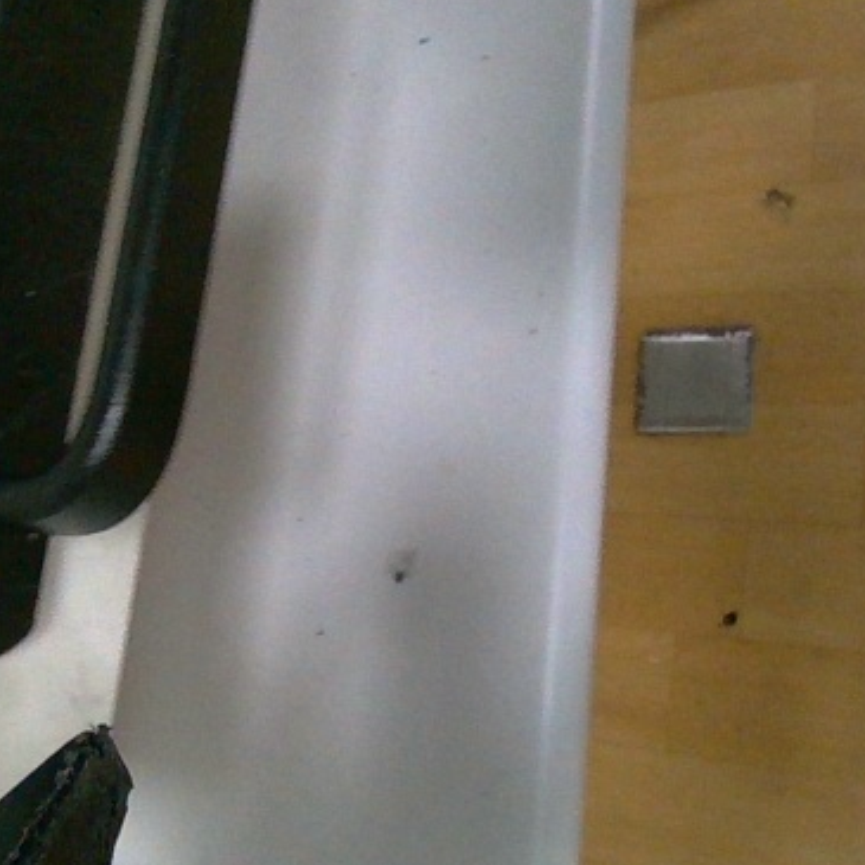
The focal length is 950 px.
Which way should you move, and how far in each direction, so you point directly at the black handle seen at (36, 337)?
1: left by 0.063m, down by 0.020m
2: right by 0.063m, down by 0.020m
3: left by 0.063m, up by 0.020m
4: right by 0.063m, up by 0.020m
3

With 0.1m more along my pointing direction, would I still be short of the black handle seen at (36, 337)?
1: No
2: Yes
1

